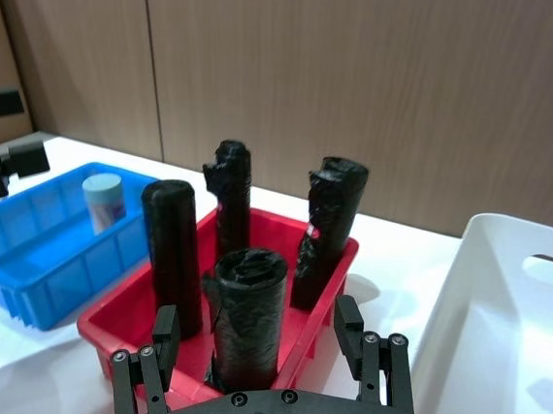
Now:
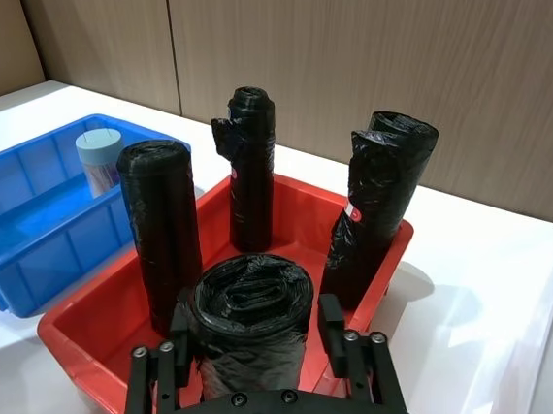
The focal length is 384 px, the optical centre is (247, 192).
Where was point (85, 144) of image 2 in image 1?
[91, 186]
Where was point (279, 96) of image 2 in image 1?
[250, 145]
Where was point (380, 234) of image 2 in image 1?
[334, 247]
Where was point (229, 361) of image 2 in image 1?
[238, 310]
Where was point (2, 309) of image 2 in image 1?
[26, 325]
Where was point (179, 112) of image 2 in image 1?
[161, 159]
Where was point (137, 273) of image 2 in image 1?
[148, 284]
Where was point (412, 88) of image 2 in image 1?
[355, 138]
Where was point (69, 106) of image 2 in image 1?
[61, 155]
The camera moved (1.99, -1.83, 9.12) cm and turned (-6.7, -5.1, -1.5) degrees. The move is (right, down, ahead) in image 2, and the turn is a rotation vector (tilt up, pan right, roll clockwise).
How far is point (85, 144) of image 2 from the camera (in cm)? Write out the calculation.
Match in image 1: (91, 186)
Lens distortion: small
Without the rotation = (91, 186) rotated by (6.7, 5.1, 1.5) degrees = (129, 138)
Parallax in x = 129 − 85 = 44 px
Pixels from centre = 129 − 247 = -118 px
Depth = (focal length × move right − pixels from centre × move ahead) / parallax = (384 × 1.99 − (-118) × 9.12) / 44 = (764.16 − (-1076.16)) / 44 = 1840.32 / 44 = 41.8 cm
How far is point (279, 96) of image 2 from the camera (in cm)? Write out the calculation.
Match in image 1: (250, 145)
Lens distortion: small
Without the rotation = (250, 145) rotated by (6.7, 5.1, 1.5) degrees = (287, 99)
Parallax in x = 287 − 279 = 8 px, too small to triangulate
Depth ≈ 54.2 cm
